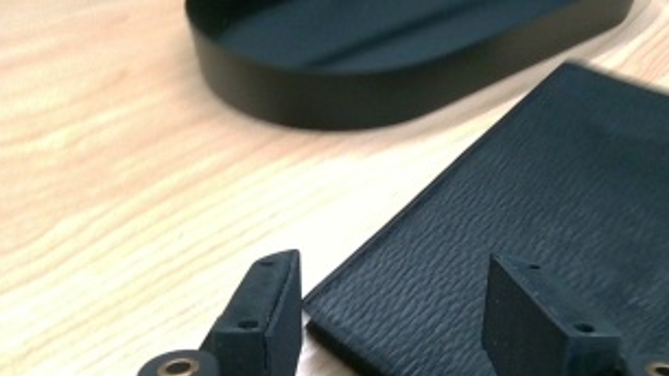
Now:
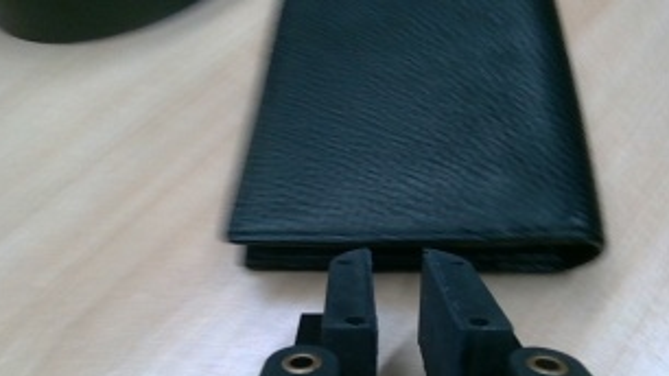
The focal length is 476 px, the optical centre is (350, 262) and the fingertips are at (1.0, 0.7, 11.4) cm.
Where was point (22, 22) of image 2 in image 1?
[246, 99]
